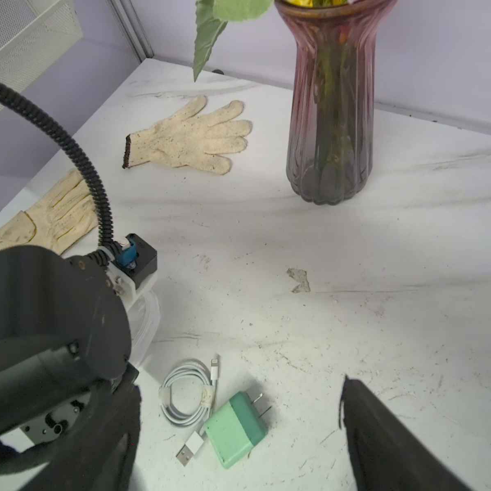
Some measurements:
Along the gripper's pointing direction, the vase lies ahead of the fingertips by 9.0 inches.
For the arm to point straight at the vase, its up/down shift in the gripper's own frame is 2.2 inches up.
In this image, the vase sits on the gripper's right.
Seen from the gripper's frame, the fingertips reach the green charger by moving 0.1 inches left, 6.5 inches down and 3.4 inches forward.
